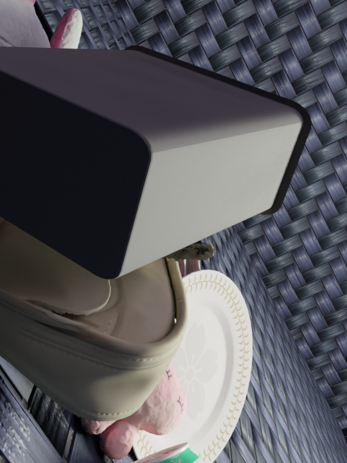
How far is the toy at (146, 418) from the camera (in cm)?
57.6
